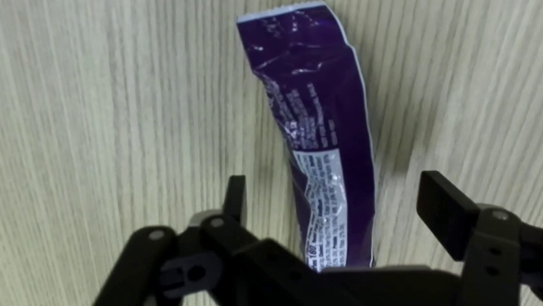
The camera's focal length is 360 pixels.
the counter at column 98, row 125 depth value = 17 cm
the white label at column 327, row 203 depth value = 16 cm
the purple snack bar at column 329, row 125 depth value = 14 cm
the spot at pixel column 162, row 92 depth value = 16 cm
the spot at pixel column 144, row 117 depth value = 17 cm
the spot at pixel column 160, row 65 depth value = 16 cm
